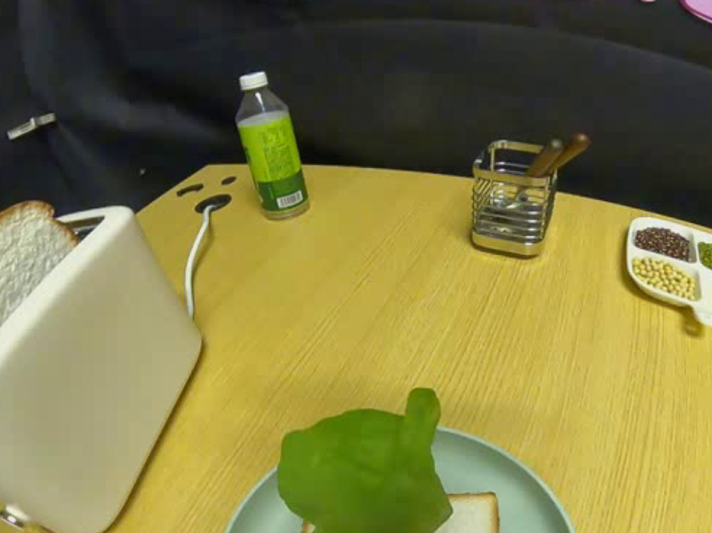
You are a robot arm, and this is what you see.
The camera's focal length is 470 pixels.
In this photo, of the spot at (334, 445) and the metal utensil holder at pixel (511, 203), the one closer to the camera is the spot at (334, 445).
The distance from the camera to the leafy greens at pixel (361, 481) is 14.6cm.
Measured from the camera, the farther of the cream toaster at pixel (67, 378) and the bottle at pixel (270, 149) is the bottle.
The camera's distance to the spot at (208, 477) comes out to 28.9cm.
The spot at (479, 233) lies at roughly 47.7cm from the camera.
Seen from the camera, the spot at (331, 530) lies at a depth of 13.5cm.
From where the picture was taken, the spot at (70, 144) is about 84.2cm away.
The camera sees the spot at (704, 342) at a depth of 33.4cm.
